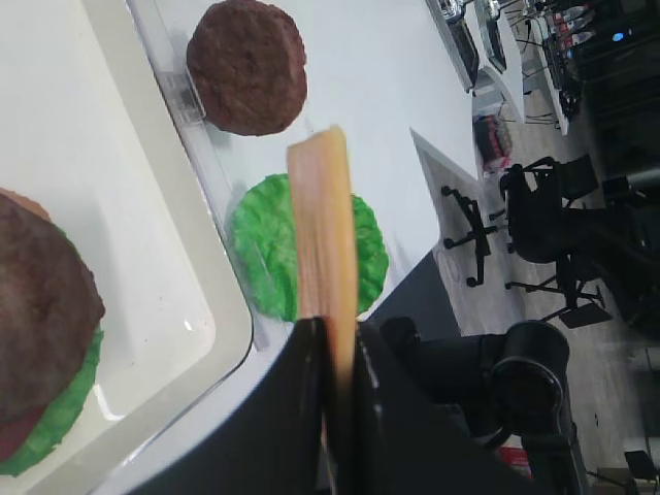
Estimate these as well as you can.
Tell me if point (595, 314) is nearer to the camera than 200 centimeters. No.
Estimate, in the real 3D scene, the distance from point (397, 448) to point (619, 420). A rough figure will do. The distance is about 518 centimeters.
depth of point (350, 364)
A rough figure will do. Its depth is about 10 centimeters.
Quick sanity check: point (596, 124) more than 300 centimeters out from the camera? Yes.
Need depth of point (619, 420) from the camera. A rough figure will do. Looks like 434 centimeters.
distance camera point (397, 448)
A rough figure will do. The depth is 7 centimeters.
